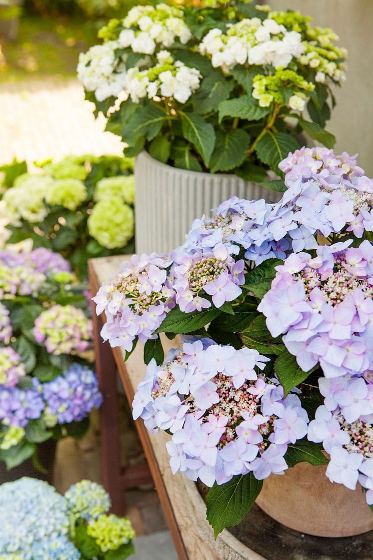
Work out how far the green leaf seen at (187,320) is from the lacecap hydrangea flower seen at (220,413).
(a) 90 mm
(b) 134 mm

(b)

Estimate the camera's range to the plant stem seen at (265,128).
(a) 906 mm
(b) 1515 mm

(b)

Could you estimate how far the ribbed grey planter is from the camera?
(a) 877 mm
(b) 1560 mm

(b)

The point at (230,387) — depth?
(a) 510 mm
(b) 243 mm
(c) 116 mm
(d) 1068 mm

(d)

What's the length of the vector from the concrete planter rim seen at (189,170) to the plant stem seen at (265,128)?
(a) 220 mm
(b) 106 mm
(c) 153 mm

(c)

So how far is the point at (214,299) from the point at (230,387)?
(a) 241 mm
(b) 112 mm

(b)

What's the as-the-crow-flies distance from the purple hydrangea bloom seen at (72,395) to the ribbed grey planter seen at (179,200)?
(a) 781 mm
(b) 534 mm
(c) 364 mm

(b)

